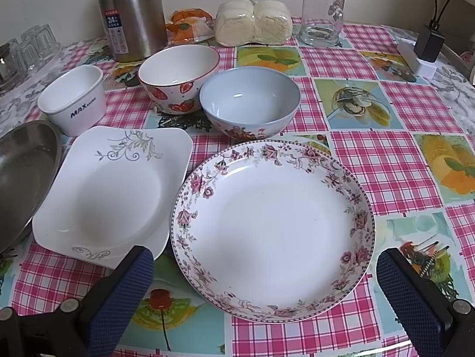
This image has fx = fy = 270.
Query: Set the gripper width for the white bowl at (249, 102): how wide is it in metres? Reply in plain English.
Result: It measures about 0.112 metres.
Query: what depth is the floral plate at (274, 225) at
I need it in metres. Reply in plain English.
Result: The floral plate at (274, 225) sits about 0.249 metres away.
